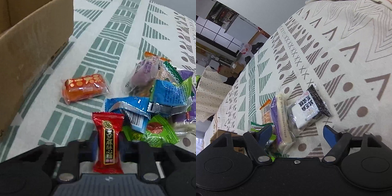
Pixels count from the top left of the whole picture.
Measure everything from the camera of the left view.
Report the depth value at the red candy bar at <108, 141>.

0.128 m

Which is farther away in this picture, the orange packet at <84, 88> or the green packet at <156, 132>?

the orange packet

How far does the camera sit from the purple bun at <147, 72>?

0.175 m

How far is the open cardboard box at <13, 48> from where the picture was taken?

0.110 m

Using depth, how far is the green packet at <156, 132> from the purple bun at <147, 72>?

0.078 m

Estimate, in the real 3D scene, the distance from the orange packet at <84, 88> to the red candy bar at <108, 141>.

0.074 m

